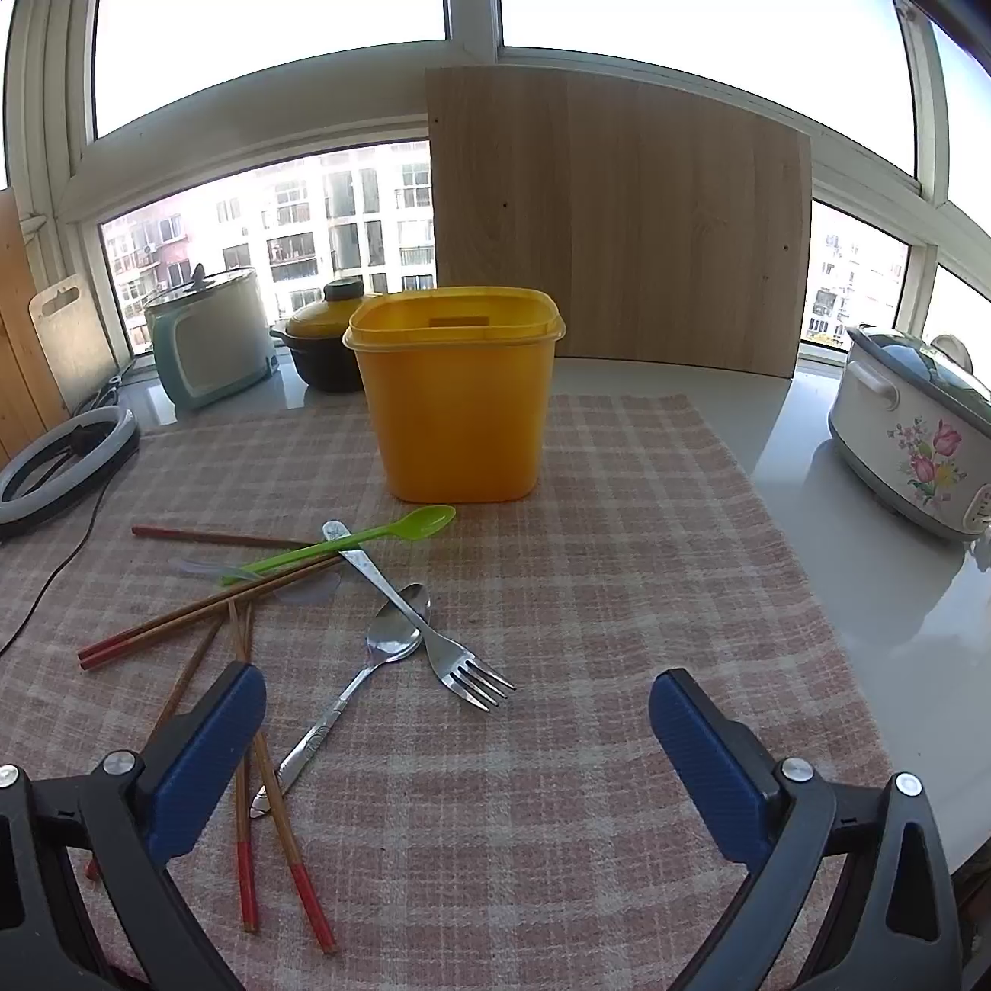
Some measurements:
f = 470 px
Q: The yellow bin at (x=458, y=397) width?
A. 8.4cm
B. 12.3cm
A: B
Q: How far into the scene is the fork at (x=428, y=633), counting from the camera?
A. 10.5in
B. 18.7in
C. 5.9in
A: A
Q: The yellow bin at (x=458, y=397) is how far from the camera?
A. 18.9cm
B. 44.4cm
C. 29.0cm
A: C
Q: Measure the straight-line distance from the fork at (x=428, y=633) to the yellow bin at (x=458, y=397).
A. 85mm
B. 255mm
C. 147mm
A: C
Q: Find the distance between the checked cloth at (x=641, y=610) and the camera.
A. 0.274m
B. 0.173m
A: A
